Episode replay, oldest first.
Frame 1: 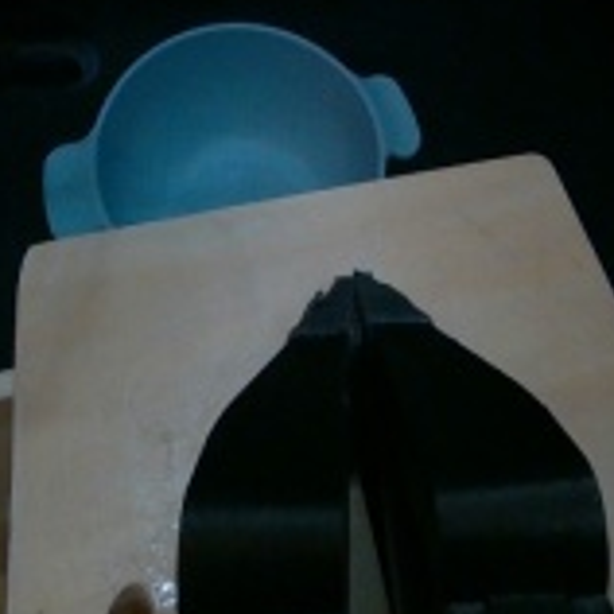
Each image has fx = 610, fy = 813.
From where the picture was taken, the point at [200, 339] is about 14.3 cm away.
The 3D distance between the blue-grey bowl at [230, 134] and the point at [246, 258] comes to 15.4 cm.
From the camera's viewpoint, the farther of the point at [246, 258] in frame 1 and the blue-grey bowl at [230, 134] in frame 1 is the blue-grey bowl at [230, 134] in frame 1.
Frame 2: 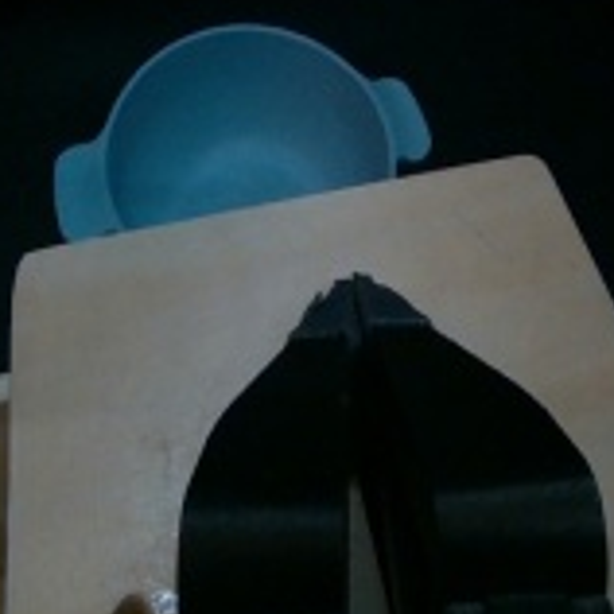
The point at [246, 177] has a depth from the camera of 29.6 cm.
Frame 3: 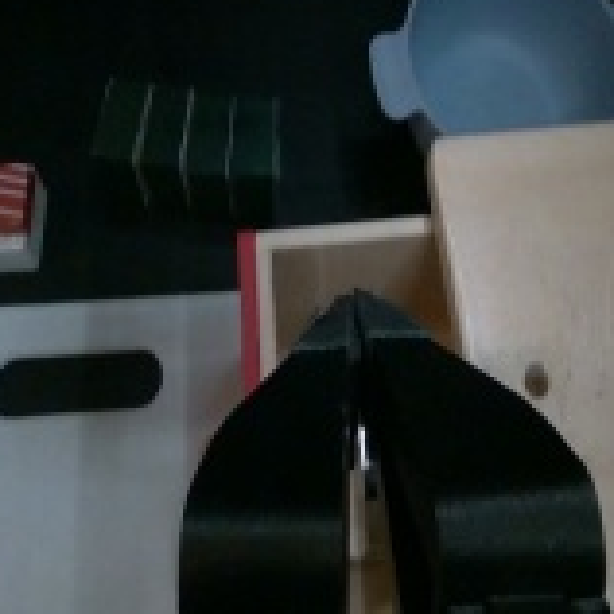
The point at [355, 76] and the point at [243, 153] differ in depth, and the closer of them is the point at [243, 153].
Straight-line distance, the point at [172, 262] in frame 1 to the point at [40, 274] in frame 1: 3.2 cm.
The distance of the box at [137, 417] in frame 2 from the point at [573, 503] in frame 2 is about 9.3 cm.
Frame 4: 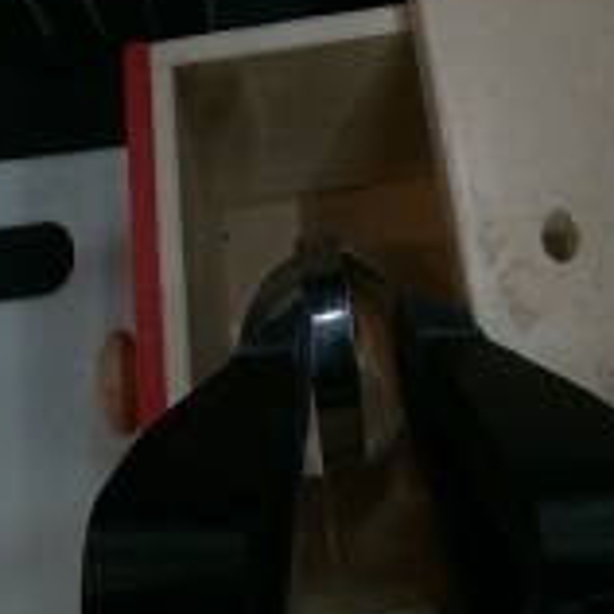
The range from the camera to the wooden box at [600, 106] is 13.5 cm.
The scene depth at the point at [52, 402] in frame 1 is 13.5 cm.
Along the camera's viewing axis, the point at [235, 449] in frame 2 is 8.3 cm out.
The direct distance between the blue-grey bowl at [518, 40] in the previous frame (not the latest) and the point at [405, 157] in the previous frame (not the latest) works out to 8.7 cm.
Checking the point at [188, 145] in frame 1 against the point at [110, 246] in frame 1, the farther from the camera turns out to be the point at [188, 145] in frame 1.
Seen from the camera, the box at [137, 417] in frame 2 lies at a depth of 13.6 cm.
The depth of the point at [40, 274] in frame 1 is 14.9 cm.
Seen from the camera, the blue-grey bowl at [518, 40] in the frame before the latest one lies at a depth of 34.9 cm.
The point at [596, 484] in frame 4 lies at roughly 7.4 cm from the camera.
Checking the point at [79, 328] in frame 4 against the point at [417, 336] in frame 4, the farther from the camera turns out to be the point at [79, 328] in frame 4.
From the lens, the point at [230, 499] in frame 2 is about 7.5 cm away.
